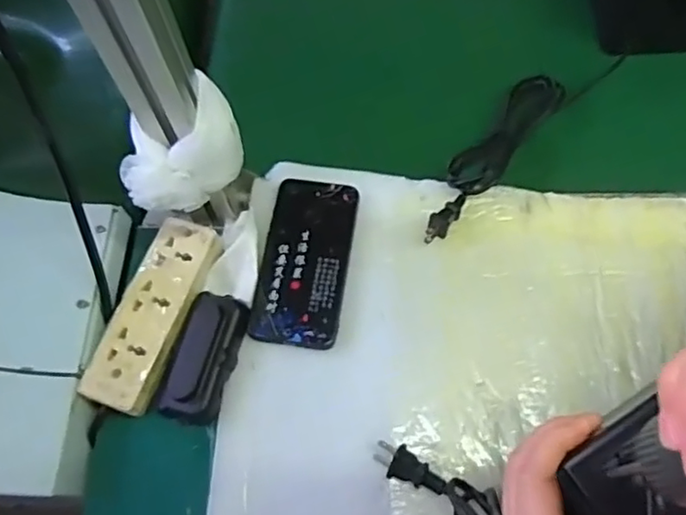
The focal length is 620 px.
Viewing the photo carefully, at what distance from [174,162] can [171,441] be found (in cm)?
22.9

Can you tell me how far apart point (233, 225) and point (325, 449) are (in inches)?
8.64

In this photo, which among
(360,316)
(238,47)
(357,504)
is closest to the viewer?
(357,504)

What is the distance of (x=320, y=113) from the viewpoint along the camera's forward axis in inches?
31.91

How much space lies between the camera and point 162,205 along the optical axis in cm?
47.3

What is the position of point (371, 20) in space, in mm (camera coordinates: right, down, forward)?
(36, -303, 793)

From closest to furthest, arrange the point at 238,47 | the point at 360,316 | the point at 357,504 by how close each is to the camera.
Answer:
the point at 357,504 < the point at 360,316 < the point at 238,47

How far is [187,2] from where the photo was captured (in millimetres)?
809

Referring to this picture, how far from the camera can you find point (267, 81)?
790mm

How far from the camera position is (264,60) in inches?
30.85

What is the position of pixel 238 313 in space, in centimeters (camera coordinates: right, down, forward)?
(-8.9, 4.7, 52.8)

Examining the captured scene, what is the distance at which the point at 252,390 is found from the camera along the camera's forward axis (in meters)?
0.509

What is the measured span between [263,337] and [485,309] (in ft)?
0.630

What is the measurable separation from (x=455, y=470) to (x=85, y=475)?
300mm

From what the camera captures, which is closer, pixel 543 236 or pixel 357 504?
pixel 357 504

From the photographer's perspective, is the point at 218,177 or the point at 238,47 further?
the point at 238,47

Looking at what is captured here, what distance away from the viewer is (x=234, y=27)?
76.8 cm

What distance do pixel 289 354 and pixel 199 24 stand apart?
0.521 meters

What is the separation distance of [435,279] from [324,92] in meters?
0.364

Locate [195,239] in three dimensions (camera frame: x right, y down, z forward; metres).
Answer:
(-0.132, -0.016, 0.556)

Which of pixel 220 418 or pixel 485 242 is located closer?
pixel 220 418

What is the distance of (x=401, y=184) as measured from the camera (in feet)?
1.921

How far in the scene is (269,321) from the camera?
1.728 feet
